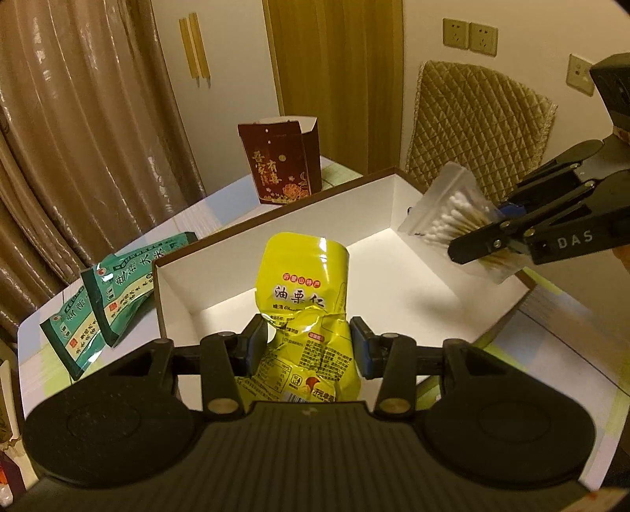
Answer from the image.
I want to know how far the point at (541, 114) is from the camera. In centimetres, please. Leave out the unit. 49.7
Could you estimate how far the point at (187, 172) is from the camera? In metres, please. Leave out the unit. 1.341
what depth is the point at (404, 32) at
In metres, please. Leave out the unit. 0.697
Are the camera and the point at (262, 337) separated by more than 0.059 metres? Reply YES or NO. YES
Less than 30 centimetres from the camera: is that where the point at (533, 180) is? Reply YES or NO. YES
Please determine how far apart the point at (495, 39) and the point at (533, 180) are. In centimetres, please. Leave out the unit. 69.9
